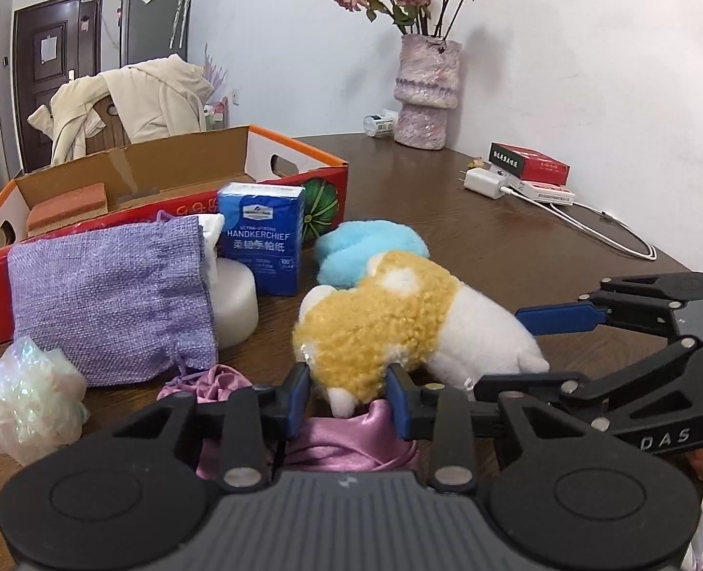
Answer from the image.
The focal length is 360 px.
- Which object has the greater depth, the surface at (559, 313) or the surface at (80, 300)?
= surface at (559, 313)
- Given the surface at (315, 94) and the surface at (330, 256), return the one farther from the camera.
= surface at (315, 94)
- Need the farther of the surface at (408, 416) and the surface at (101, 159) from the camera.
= surface at (101, 159)
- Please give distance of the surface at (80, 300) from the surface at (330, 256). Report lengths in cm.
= 16.5
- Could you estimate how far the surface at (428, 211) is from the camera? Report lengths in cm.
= 40.0
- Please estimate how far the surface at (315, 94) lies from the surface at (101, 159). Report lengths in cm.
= 89.2
